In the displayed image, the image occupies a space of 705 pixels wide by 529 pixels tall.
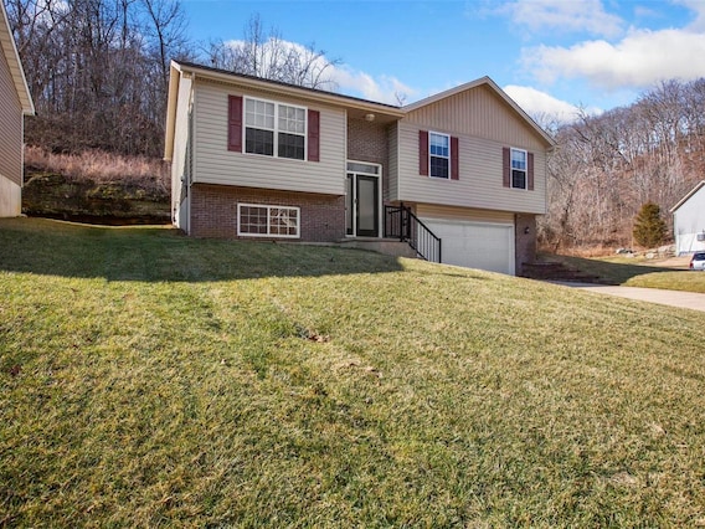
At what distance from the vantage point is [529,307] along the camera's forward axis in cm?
576

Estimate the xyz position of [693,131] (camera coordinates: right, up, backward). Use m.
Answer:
(40.96, 16.05, -53.12)

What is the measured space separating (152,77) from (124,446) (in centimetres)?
3187

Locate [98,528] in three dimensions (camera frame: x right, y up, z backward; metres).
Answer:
(-1.10, -1.14, -1.89)

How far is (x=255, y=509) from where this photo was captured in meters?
2.08

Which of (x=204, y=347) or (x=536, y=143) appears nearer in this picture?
(x=204, y=347)

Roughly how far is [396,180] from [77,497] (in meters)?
12.5

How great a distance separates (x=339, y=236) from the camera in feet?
42.1

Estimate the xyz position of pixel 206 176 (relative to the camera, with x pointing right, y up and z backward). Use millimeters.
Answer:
(-3592, 2154, -10799)

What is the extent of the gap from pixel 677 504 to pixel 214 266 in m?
5.82

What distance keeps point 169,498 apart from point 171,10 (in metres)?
35.1

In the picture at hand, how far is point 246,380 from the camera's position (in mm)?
3072

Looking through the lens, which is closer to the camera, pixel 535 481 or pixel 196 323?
pixel 535 481

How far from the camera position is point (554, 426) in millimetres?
2969

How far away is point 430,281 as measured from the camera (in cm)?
682

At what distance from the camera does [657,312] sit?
6656mm

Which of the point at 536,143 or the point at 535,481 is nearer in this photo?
the point at 535,481

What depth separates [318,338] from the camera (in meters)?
4.01

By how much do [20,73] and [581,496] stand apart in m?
17.0

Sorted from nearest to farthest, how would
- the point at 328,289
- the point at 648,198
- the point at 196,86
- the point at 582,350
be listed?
the point at 582,350
the point at 328,289
the point at 196,86
the point at 648,198

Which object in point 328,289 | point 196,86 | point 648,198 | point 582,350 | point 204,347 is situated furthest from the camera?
point 648,198

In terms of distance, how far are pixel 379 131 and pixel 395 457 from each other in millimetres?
12715

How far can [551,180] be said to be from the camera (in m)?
43.7
